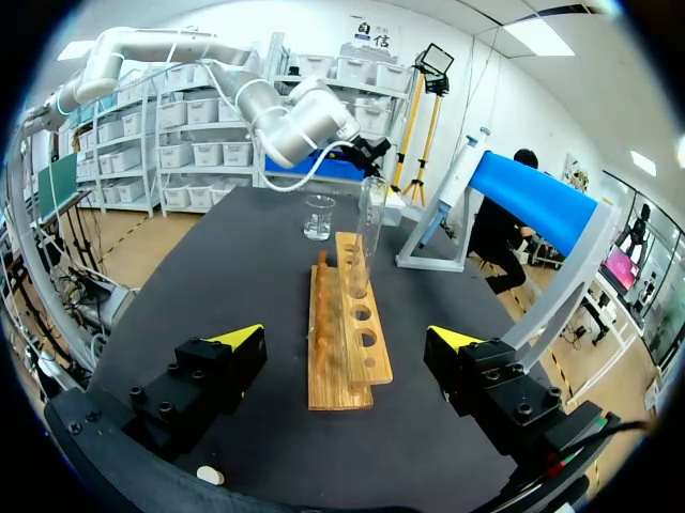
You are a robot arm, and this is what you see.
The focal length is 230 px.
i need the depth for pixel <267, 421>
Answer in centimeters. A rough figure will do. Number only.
17
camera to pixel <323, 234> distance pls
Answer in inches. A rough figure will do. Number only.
19
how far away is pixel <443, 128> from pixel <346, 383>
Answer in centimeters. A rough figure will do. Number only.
264
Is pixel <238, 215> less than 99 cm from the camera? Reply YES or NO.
YES.
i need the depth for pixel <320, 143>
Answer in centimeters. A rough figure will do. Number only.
43
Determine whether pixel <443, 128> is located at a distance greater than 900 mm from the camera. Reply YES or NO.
YES.
